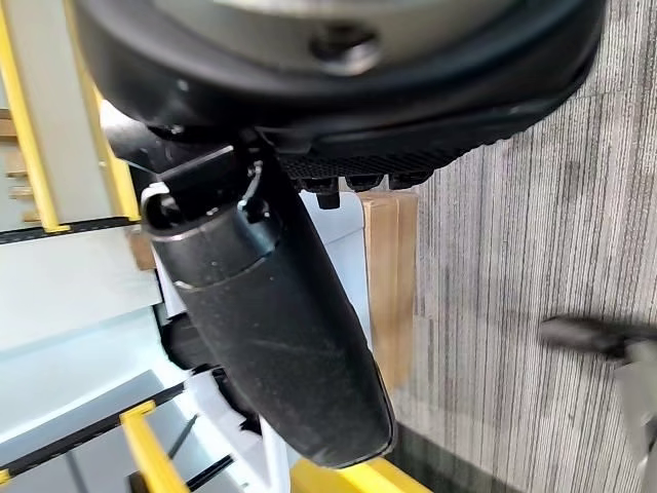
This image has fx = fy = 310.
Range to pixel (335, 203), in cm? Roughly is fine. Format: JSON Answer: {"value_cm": 14}
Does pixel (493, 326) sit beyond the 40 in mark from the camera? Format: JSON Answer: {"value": false}
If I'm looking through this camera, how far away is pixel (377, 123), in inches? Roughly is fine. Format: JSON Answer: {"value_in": 2}
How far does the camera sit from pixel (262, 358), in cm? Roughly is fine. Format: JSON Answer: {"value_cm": 8}
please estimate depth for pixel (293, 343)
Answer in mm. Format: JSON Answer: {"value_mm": 83}
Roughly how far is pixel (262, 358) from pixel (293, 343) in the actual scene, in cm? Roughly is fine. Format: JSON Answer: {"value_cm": 1}
